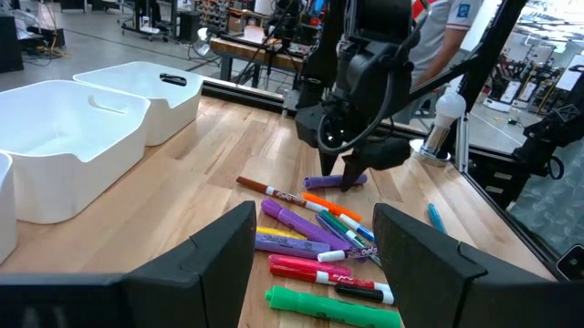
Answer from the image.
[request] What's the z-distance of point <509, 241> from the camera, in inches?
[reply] Approx. 17.5 inches.
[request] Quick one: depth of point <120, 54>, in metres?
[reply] Approx. 3.908 metres.
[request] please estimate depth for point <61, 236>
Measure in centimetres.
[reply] Approx. 27.8 centimetres.
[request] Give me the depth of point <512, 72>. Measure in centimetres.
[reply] Approx. 378.1 centimetres.
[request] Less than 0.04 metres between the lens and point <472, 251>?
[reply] No.
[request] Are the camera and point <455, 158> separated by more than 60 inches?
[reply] No.
